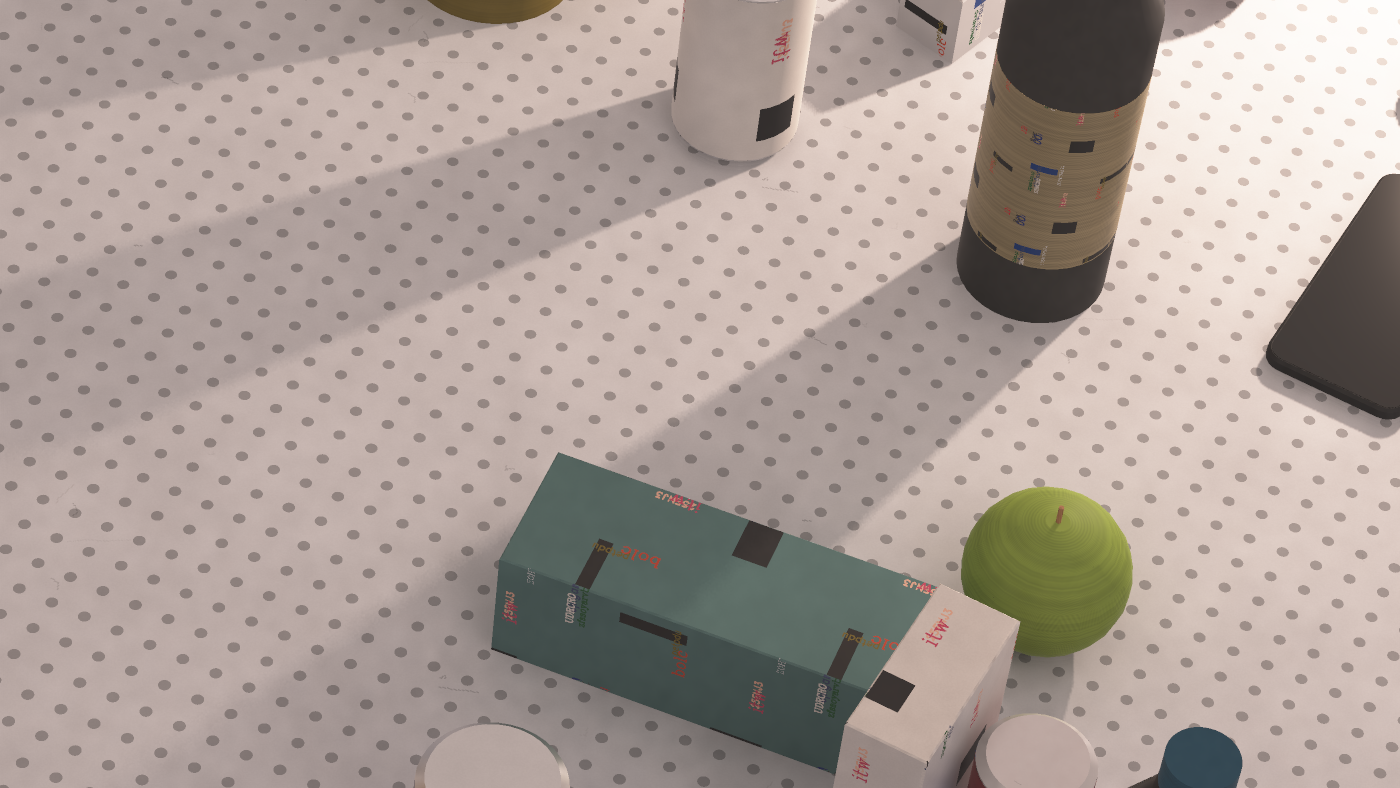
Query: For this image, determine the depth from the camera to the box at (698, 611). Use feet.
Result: roughly 7.0 ft
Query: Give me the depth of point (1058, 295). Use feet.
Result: roughly 7.7 ft
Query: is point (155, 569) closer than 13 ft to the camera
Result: yes
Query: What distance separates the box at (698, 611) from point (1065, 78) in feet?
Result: roughly 1.0 ft
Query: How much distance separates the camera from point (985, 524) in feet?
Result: roughly 7.2 ft
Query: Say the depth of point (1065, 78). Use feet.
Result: roughly 7.3 ft
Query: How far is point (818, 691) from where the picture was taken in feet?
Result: roughly 6.9 ft
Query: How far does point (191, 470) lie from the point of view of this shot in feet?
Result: roughly 7.3 ft
